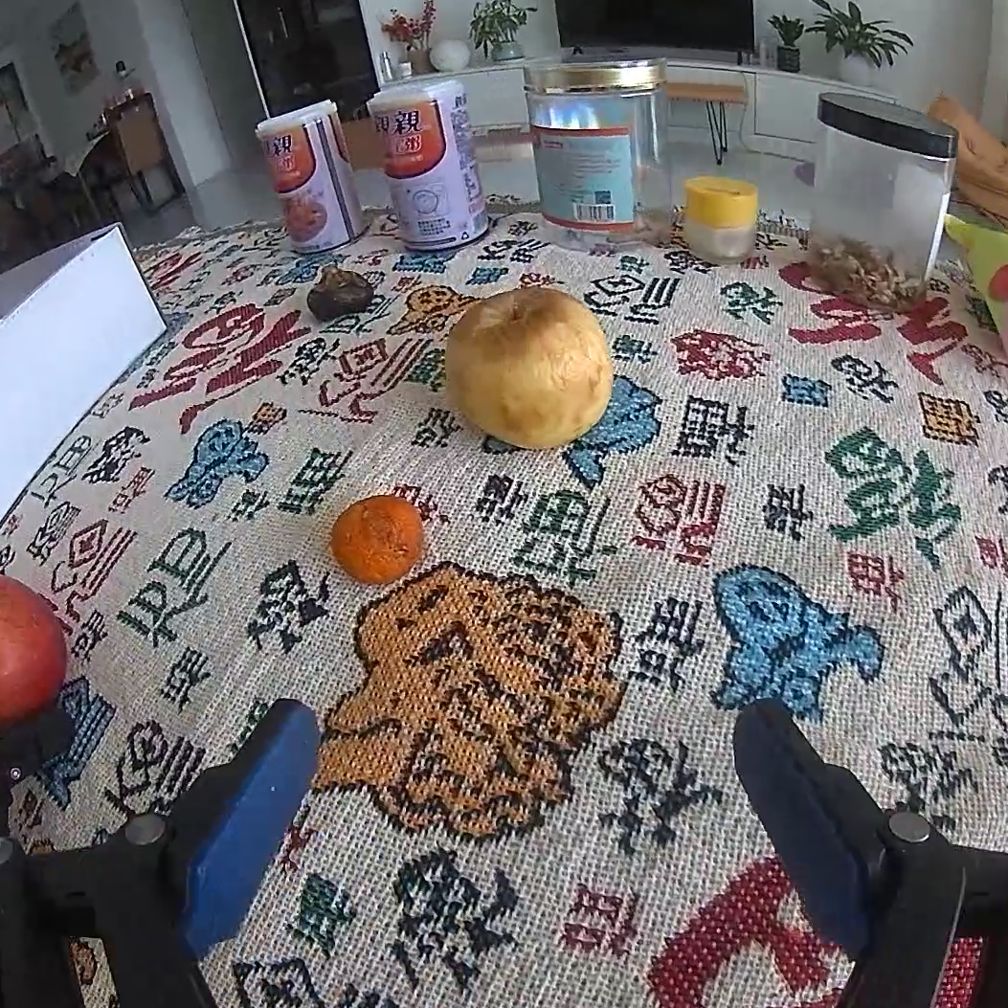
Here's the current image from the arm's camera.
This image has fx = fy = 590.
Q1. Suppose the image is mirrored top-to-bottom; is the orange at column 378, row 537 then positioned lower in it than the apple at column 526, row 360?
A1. no

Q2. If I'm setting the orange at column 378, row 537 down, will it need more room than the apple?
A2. no

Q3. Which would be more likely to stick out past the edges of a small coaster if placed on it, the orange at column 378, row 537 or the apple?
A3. the apple

